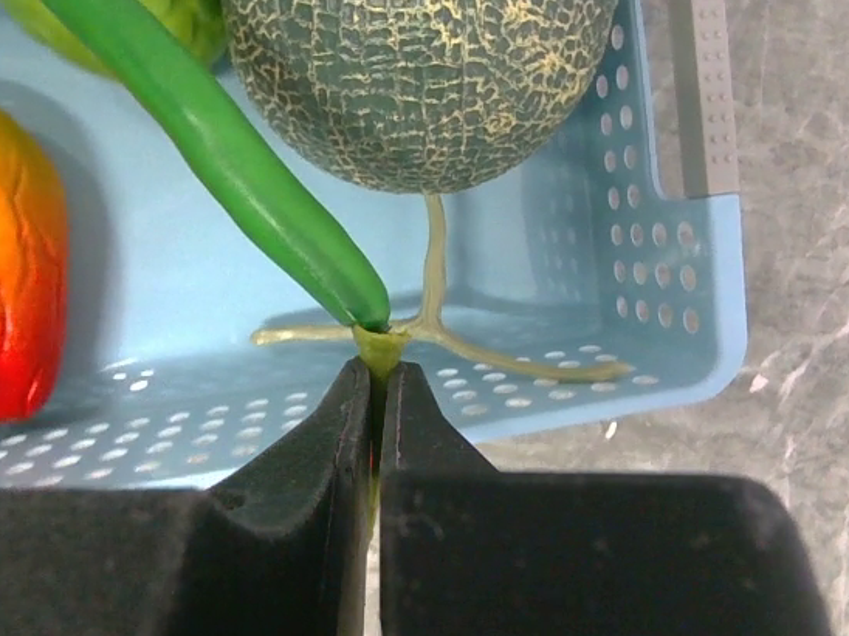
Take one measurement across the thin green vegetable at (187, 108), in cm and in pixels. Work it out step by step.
Actual size ≈ 1.4 cm
Endpoints: (164, 131), (216, 82)
Apparent size = √((216 - 164)² + (131 - 82)²) = 71 px
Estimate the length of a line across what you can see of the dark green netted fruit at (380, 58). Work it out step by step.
Actual size ≈ 10.1 cm
Endpoints: (231, 58), (600, 58)
Apparent size = 600 - 231 = 369 px
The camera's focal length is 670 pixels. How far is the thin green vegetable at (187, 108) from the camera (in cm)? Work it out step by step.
Distance = focal length × actual size / apparent size = 670 × 1.4 / 71 = 13.2 cm
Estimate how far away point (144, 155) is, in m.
0.265
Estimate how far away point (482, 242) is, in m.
0.284
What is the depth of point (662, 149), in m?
0.242
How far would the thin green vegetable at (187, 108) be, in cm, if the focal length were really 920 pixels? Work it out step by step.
Distance = focal length × actual size / apparent size = 920 × 1.4 / 71 = 18.1 cm
